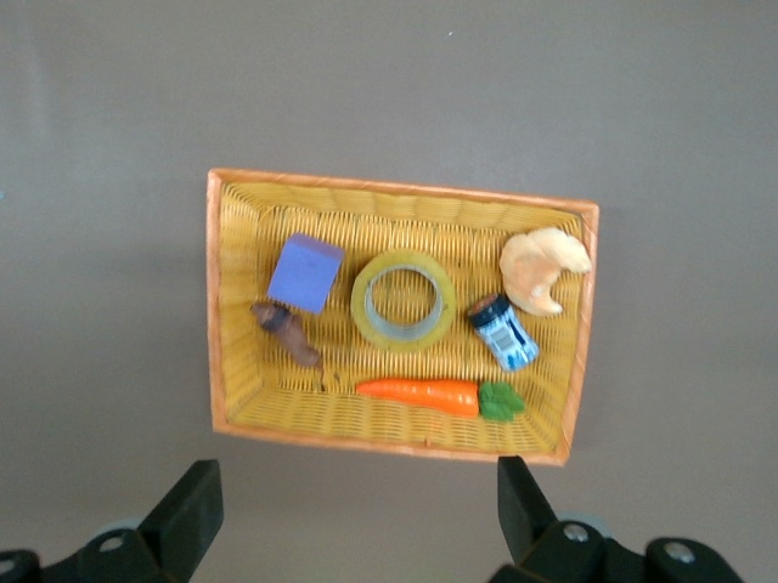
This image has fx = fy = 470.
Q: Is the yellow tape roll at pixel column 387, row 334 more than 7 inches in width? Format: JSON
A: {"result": false}
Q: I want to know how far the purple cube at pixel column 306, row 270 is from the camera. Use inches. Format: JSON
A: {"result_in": 18.7}
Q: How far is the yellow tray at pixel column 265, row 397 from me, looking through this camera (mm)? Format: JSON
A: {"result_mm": 546}
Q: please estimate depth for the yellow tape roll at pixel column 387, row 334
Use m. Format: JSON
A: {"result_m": 0.518}
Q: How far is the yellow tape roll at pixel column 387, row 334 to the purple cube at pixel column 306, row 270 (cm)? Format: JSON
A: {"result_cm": 11.4}
